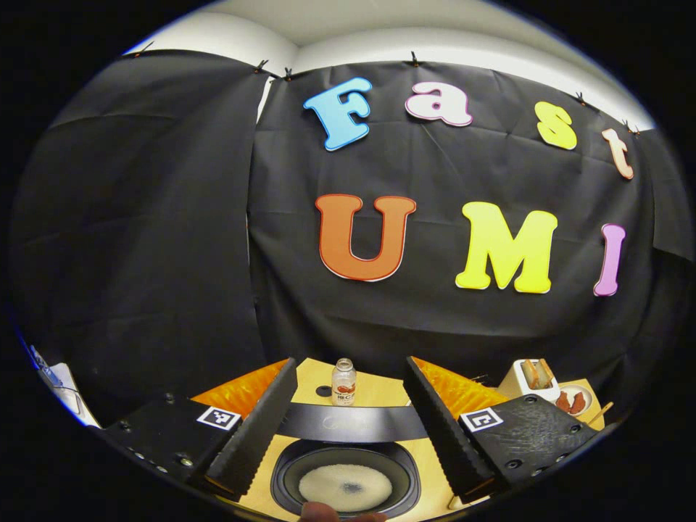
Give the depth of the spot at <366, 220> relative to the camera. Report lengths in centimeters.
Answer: 69.9 cm.
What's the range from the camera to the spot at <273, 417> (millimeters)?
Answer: 89 mm.
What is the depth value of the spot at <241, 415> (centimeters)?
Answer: 7.3 cm.
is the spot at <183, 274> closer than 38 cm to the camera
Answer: No.
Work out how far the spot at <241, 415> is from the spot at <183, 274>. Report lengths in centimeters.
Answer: 69.4 cm.
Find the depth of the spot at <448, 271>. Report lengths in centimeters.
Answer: 64.7 cm.
